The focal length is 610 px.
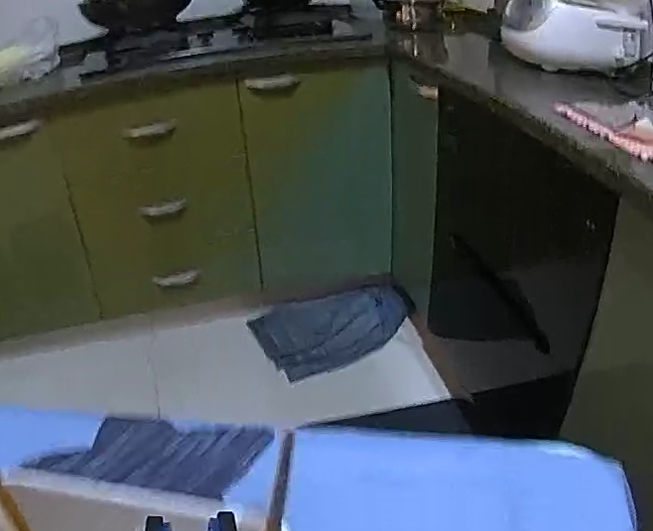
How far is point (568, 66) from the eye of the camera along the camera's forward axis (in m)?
1.228

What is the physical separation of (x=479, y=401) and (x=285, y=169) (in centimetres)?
76.7

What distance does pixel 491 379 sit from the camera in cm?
132.0

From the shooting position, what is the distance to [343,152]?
64.54 inches

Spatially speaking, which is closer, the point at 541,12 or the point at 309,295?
the point at 541,12

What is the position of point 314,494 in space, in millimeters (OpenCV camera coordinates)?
(-6, 165, 424)

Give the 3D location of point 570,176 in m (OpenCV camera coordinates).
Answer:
(0.387, -0.152, 0.908)

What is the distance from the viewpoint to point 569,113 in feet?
3.168

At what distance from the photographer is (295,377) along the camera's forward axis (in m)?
1.619

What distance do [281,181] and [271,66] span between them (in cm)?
32.0

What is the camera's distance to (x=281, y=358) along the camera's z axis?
167.7 cm

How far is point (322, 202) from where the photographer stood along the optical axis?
5.605 ft

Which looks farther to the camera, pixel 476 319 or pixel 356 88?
pixel 356 88

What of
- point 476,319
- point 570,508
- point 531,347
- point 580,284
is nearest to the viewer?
point 570,508

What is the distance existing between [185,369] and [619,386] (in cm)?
117.0

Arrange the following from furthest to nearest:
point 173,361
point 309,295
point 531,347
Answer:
1. point 309,295
2. point 173,361
3. point 531,347

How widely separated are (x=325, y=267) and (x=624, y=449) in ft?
3.697

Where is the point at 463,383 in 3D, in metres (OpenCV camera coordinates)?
(0.347, 0.277, 1.477)

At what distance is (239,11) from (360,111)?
605 millimetres

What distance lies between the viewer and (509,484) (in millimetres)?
429

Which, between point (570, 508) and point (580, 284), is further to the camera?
point (580, 284)

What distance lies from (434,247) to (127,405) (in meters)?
0.896

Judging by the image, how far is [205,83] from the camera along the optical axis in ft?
4.737
